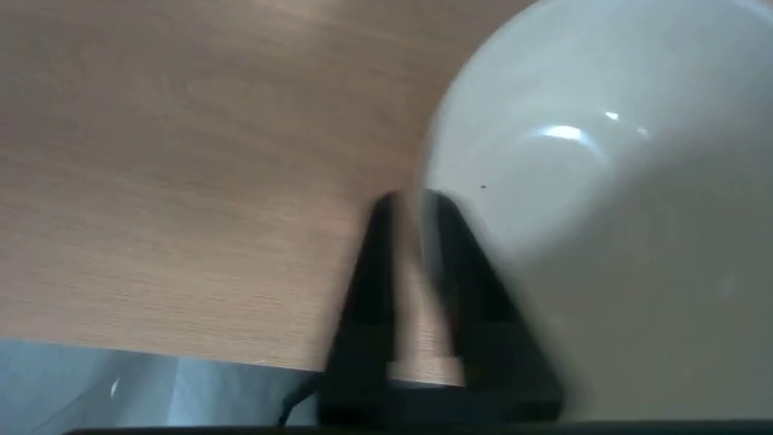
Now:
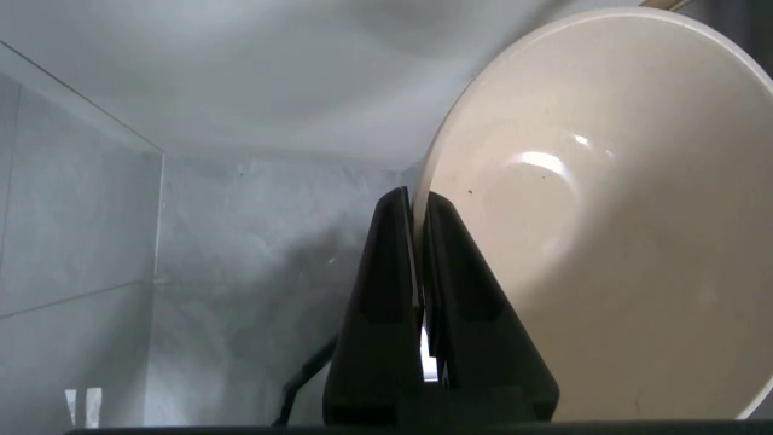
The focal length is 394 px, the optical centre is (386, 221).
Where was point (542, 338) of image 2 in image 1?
out of view
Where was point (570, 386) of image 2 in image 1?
out of view
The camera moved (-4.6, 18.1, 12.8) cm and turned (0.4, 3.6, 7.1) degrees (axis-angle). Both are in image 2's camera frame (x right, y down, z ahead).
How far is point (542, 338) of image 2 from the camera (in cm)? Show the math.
Match in image 1: out of view, so can't triangulate
Depth by eye ≈ 16.9 cm
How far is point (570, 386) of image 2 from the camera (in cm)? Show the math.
Match in image 1: out of view, so can't triangulate
Depth by eye ≈ 15.2 cm
